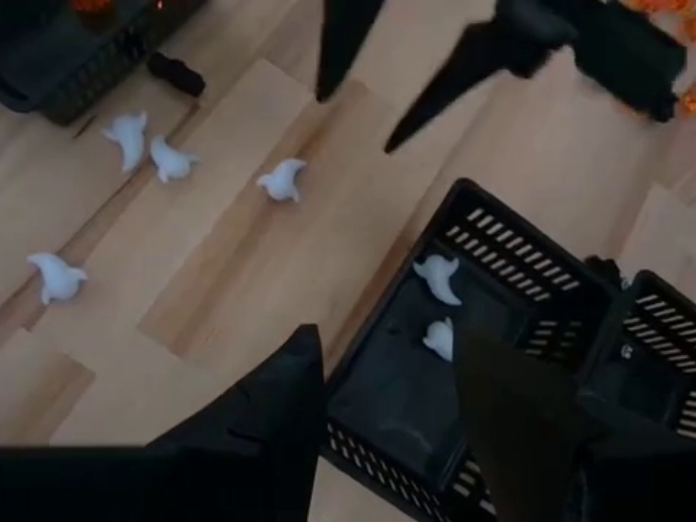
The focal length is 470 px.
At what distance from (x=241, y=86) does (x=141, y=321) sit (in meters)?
0.153

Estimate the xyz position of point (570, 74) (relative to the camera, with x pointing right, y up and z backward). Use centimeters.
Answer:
(16.5, 13.8, -34.6)

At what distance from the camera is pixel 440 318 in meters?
0.286

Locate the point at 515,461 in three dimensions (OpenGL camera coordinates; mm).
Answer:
(26, -32, -73)

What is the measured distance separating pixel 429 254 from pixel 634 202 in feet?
0.550

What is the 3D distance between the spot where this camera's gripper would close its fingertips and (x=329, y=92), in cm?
15.7

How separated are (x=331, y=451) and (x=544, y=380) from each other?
6.30 inches

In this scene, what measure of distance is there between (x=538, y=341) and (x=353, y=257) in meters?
0.124

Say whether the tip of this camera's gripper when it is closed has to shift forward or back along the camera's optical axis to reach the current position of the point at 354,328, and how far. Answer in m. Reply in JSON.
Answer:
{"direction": "forward", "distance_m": 0.168}

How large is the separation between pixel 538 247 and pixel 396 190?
9.3cm

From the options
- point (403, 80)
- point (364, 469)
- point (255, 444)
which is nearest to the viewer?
point (255, 444)

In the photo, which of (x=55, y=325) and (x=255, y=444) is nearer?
(x=255, y=444)

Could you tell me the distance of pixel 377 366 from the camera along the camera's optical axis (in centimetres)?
27.4

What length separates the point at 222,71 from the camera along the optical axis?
0.956 ft

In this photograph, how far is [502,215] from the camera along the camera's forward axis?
253 mm

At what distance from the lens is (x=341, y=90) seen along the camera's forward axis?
305mm

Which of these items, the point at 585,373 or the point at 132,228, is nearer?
the point at 585,373

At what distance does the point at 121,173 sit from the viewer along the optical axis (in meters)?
0.267

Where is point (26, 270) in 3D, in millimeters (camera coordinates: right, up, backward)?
(-169, -5, -247)

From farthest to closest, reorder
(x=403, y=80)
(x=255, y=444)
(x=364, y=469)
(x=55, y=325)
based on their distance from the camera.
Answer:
(x=403, y=80) → (x=55, y=325) → (x=364, y=469) → (x=255, y=444)

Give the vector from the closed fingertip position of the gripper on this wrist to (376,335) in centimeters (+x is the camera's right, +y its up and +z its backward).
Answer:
(0.5, -2.4, -16.7)

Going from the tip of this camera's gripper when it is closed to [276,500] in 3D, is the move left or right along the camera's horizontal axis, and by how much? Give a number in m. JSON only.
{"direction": "left", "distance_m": 0.021}

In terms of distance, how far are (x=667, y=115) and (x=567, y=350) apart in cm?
21.4

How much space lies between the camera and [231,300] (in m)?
0.266

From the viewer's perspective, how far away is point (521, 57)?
0.545 feet

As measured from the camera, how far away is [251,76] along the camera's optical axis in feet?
0.967
